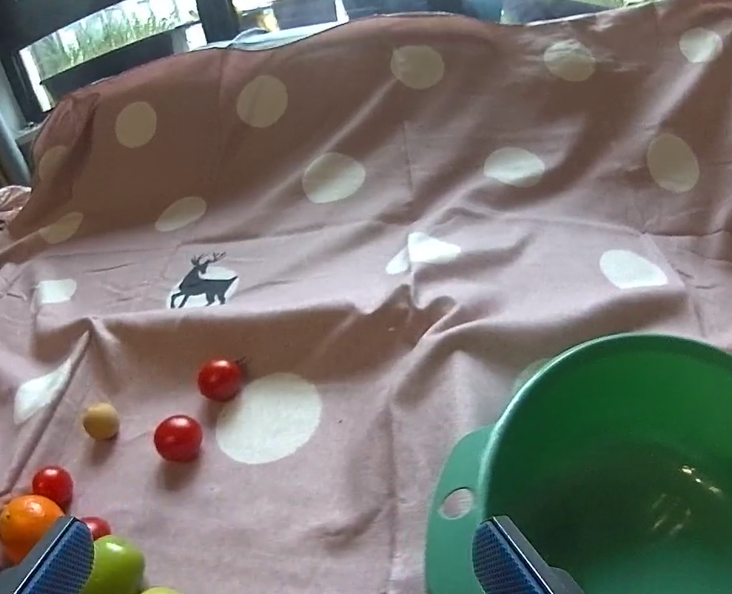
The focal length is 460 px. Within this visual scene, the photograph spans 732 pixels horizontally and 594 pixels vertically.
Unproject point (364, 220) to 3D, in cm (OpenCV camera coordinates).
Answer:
(0.0, -7.5, 44.1)

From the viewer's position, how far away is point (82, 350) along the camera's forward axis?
0.996 ft

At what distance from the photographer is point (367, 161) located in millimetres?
493

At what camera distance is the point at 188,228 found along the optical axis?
495 mm

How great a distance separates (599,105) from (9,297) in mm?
749

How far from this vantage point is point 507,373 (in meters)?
0.261

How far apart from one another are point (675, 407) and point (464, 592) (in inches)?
6.48

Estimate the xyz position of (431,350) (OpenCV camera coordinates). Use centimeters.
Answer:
(3.7, 2.9, 25.7)

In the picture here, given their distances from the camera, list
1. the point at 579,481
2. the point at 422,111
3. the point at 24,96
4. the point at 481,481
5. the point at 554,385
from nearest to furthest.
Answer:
1. the point at 481,481
2. the point at 554,385
3. the point at 579,481
4. the point at 422,111
5. the point at 24,96

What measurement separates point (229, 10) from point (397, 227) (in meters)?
0.951

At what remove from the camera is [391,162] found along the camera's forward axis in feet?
1.596

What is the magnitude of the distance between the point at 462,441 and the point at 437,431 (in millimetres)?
58

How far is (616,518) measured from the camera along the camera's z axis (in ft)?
0.626

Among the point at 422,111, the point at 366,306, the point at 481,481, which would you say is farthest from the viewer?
the point at 422,111

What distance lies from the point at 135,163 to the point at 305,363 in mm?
447

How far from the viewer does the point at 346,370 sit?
0.291 m

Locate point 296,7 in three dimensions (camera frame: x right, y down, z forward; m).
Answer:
(-0.150, -0.831, 1.099)

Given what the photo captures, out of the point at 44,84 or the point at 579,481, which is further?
the point at 44,84

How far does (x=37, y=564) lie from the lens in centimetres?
6.4

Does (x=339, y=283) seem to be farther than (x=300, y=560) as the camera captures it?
Yes

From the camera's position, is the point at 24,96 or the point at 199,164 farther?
the point at 24,96

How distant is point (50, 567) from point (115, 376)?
26.2 centimetres

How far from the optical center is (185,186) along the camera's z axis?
1.825 feet
